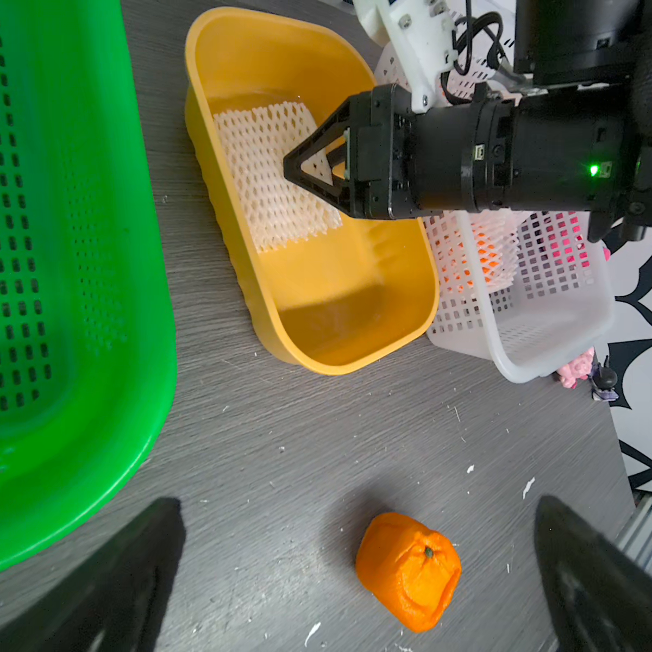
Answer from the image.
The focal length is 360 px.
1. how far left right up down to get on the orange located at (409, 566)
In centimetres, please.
4.4 centimetres right, then 18.2 centimetres down.
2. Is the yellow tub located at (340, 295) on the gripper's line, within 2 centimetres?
No.
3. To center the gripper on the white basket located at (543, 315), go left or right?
Right.
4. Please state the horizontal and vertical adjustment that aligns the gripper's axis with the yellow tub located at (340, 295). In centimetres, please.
0.6 centimetres left, then 4.7 centimetres down.
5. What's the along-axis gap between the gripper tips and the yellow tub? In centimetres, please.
Approximately 23.9 centimetres.
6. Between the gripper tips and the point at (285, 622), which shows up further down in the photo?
The point at (285, 622).
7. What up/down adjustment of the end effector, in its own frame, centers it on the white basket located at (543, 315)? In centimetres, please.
12.1 centimetres down.
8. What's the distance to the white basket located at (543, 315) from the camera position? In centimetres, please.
Approximately 45.9 centimetres.
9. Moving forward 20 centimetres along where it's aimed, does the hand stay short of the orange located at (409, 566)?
No.
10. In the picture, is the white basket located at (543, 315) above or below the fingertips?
Above.
